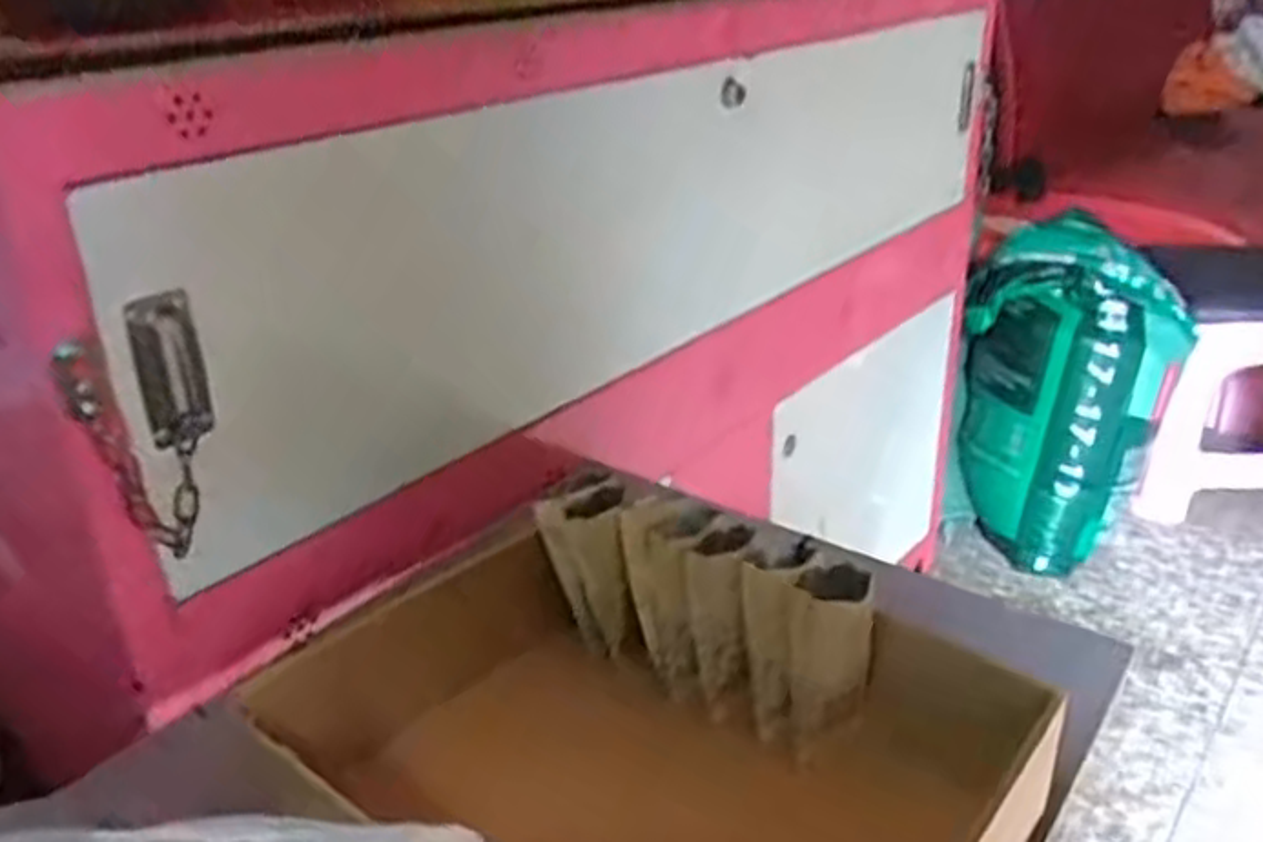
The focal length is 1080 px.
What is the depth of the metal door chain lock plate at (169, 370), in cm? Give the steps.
Edges: (152, 294), (190, 452)
Physical span ≈ 8.9 cm
Span in the image = √((190 − 152)² + (452 − 294)²) = 163 px
Depth = focal length × physical span ÷ span in the image = 1080 × 8.9 ÷ 163 = 59.0 cm
